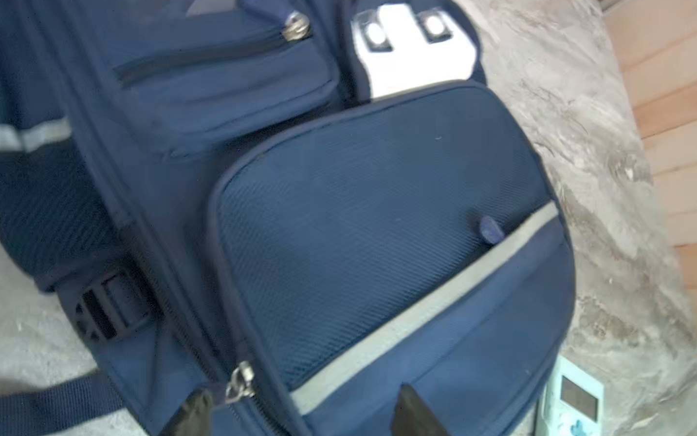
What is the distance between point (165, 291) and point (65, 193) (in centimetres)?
8.5

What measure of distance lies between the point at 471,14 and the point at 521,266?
0.373 metres

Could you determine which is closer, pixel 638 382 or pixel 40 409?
pixel 40 409

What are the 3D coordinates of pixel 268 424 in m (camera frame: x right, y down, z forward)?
(-0.033, 0.078, 0.130)

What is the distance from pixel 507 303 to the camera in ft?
0.687

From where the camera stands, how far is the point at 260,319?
5.20 inches

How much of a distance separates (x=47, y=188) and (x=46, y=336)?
0.084 meters

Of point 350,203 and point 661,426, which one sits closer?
point 350,203

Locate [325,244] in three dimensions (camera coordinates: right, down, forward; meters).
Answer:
(-0.012, 0.012, 0.156)

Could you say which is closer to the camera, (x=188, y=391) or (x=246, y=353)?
(x=246, y=353)

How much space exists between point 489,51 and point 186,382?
493 mm

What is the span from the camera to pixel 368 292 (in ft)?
0.526

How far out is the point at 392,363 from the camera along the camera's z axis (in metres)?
0.153

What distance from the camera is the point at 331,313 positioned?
0.485ft

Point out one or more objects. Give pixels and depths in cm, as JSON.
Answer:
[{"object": "pale blue calculator", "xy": [571, 432], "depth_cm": 35.5}]

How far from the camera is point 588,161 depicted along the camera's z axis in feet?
1.710

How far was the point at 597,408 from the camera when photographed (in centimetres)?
38.3

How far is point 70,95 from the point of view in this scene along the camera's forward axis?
12.9 cm
